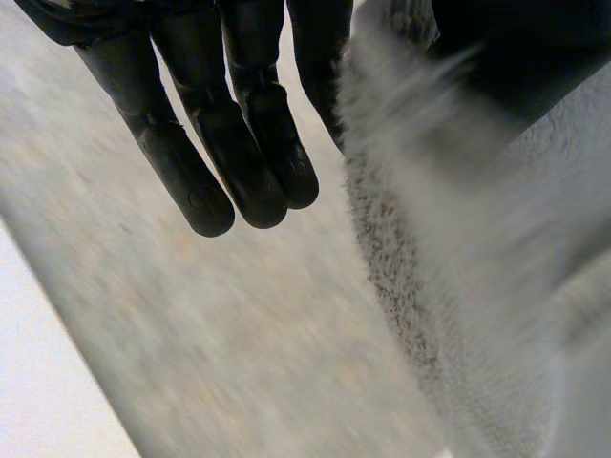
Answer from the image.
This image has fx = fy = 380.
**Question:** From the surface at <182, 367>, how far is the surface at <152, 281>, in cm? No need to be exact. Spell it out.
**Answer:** eleven centimetres

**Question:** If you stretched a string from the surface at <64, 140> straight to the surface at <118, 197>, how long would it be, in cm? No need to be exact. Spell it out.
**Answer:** ten centimetres

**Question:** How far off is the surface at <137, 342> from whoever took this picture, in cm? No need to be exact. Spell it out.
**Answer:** forty-four centimetres

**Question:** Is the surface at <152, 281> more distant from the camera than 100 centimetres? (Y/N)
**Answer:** N

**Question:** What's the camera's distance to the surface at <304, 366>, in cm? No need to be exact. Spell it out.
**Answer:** forty-five centimetres

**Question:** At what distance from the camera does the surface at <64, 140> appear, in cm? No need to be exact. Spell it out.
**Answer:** forty-six centimetres

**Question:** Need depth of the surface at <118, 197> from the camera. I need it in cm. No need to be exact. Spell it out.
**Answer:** forty-six centimetres

